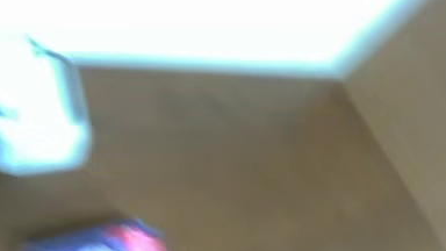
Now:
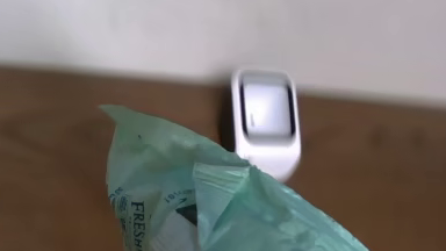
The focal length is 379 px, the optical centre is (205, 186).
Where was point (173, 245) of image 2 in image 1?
moved
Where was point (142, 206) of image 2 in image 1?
moved
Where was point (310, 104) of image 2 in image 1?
[91, 72]
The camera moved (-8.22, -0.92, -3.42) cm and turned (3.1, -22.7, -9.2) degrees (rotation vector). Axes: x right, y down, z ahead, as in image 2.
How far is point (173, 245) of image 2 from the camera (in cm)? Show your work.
Same point in image 1: it moved, so can't triangulate
Depth ≈ 8.1 cm
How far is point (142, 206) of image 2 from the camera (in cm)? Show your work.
Same point in image 1: it moved, so can't triangulate
Depth ≈ 9.4 cm
